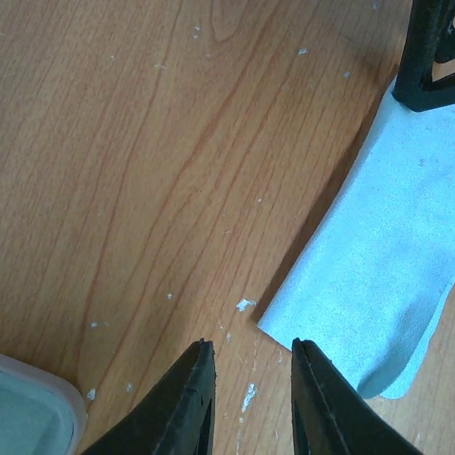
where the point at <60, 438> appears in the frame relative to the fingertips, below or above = below
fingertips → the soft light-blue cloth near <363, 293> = 7.6 centimetres
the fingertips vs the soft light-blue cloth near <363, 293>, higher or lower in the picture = lower
